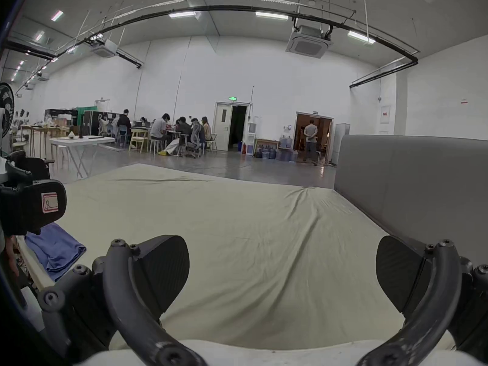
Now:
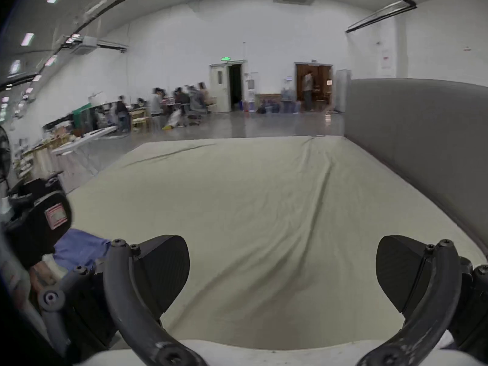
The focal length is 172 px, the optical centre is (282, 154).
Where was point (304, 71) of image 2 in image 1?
[305, 122]
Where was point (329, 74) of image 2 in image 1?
[329, 127]
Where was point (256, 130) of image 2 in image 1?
[250, 174]
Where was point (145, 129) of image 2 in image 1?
[142, 149]
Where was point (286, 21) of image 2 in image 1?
[294, 71]
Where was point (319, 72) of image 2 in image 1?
[320, 124]
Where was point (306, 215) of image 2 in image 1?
[284, 264]
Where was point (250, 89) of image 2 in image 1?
[250, 133]
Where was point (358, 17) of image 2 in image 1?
[363, 73]
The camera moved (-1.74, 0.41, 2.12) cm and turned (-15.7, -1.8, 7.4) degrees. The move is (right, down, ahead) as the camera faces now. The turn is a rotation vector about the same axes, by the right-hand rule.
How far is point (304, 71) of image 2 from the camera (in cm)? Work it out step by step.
In image 1: (305, 122)
Lens distortion: too large to triangulate
Depth by eye ≈ 691.5 cm
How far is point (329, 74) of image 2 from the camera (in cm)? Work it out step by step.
In image 1: (329, 127)
Lens distortion: too large to triangulate
Depth by eye ≈ 694.9 cm
